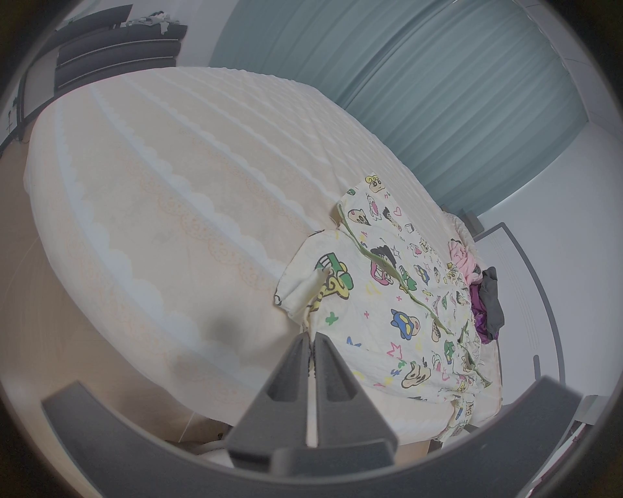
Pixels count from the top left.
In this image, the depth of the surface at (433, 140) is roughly 1059 mm.
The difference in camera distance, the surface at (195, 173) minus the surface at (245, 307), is 24 mm.
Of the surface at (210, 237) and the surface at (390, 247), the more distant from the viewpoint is the surface at (390, 247).
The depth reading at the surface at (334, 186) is 260 mm.
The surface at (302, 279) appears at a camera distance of 140 mm.
